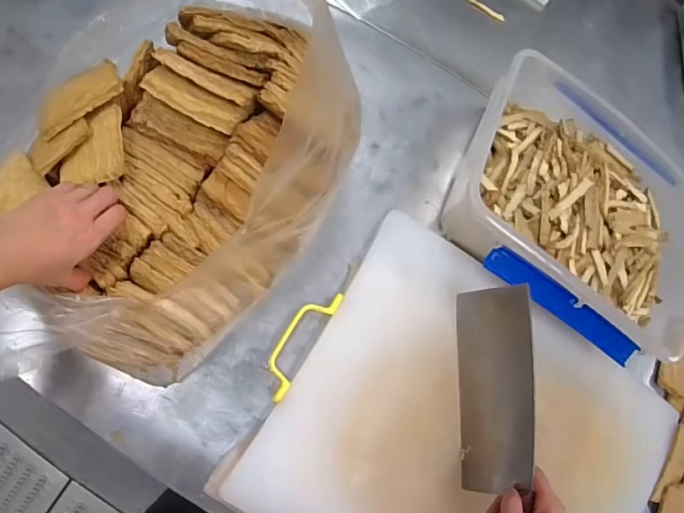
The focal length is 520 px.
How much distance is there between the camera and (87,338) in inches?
15.97

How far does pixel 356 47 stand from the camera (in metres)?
0.625

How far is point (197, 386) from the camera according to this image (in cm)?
49.5

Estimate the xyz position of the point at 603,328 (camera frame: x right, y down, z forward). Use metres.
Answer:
(0.295, 0.082, 0.516)

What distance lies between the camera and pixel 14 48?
514 millimetres

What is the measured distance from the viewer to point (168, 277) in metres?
0.449

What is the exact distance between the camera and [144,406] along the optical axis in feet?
1.582

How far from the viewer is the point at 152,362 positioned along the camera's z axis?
0.428m

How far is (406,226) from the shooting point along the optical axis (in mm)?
576

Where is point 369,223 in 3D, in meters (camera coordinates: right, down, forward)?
(0.030, -0.036, 0.575)

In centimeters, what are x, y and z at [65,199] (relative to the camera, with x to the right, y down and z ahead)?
(-22.7, -4.5, 38.0)

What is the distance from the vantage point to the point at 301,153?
0.356m
